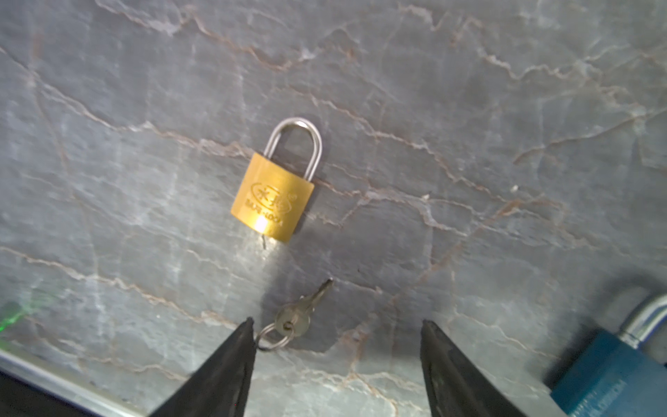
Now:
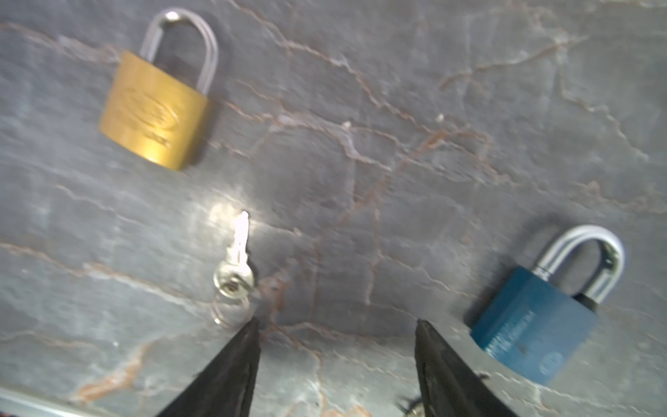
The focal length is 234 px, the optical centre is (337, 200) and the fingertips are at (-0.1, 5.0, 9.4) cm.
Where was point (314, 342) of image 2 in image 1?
[390, 391]
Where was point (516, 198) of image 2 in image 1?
[596, 261]
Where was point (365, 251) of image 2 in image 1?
[442, 309]
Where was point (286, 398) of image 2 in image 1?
out of view
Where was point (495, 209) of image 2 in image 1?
[573, 271]
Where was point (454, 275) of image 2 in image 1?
[531, 334]
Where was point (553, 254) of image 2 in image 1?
[643, 321]
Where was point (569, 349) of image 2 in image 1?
out of view
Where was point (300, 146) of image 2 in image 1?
[383, 216]
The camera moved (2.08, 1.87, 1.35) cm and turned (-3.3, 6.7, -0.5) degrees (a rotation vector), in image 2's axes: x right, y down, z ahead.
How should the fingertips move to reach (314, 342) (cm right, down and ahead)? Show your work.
Same point in image 1: (390, 391)
Lens distortion: small
Corrected for the turn = (390, 391) rotated by (3.3, -6.7, 0.5) degrees = (359, 367)
Parallax in x = 359 - 314 = 45 px
Pixels from centre = 359 - 337 = 22 px
Depth = (focal length * move right - pixels from centre * move ahead) / parallax = (234 * 2.08 - 22 * 1.35) / 45 = (486.72 - 29.7) / 45 = 457.02 / 45 = 10.2 cm
Right of the camera ≈ -1.0 cm
Down from the camera ≈ 5.8 cm
From the fingertips = (right, down, depth) - fingertips = (-1.0, 5.8, 10.2) - (-0.1, 5.0, 9.4) = (-0.9, 0.8, 0.8) cm
Between the fingers? maybe
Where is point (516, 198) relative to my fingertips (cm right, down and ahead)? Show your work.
Same point in image 1: (596, 261)
Lens distortion: small, but non-square pixels can throw off triangulation
Depth ≈ 9.3 cm
Right of the camera = (x - centre x) * depth / focal length = (516 - 337) * 9.3 / 234 = 7.1 cm
Down from the camera = (y - centre y) * depth / focal length = (198 - 200) * 9.3 / 234 = -0.1 cm
From the fingertips = (right, down, depth) - fingertips = (7.1, -0.1, 9.3) - (-0.1, 5.0, 9.4) = (7.2, -5.1, -0.1) cm
Between the fingers? no
